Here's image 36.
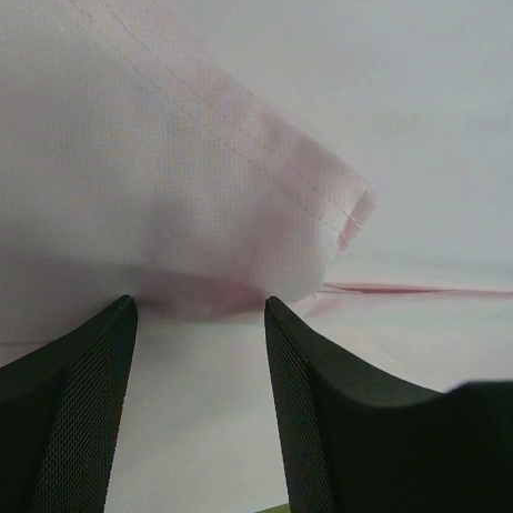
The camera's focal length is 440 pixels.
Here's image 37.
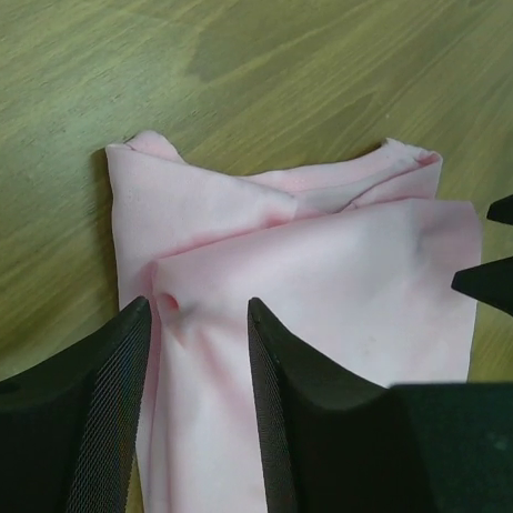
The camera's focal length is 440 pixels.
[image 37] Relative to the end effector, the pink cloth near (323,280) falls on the right.
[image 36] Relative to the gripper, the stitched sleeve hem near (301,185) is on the right.
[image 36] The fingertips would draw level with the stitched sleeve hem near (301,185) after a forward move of 0.052 m.
